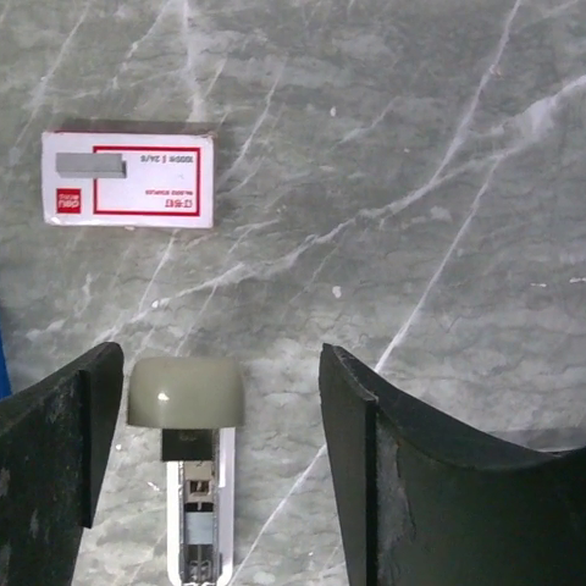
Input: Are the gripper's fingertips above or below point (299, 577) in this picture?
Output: above
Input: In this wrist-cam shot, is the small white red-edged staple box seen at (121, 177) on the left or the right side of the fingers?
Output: left
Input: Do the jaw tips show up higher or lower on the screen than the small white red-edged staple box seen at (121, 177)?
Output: lower
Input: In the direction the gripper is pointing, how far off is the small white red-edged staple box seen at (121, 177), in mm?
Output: 87 mm
